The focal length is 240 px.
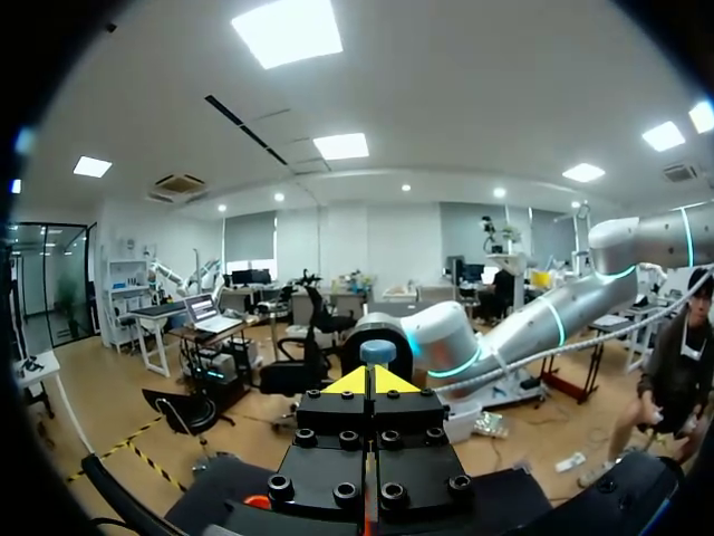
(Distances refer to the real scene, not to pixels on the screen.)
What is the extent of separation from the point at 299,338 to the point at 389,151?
2.462m

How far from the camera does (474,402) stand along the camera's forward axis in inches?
51.75

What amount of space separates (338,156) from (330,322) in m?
2.067

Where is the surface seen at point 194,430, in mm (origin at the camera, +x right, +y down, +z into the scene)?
(-811, 705, 706)

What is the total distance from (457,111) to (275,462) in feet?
10.373

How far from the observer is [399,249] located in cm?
492.3

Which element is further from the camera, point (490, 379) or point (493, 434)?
point (493, 434)

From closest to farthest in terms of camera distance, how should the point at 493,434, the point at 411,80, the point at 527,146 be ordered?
the point at 493,434 < the point at 411,80 < the point at 527,146

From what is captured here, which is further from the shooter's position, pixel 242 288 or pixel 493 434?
pixel 242 288

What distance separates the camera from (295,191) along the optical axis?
12.518ft

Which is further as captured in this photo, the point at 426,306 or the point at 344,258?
the point at 344,258

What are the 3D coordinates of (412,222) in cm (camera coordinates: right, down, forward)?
(93.0, -120.3, 490.5)

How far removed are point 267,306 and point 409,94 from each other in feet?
7.599

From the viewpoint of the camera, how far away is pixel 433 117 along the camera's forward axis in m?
1.894

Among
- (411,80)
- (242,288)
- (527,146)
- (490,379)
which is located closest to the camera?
(490,379)

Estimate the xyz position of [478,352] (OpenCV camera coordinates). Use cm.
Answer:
(18.0, 12.0, 34.8)

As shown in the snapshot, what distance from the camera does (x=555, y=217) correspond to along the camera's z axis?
14.642 feet

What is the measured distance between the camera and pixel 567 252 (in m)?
4.449

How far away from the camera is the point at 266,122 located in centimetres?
179.0

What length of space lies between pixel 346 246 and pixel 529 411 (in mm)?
4298

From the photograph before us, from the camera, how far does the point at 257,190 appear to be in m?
3.444

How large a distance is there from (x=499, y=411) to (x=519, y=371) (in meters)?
0.614

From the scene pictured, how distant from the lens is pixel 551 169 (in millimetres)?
2516
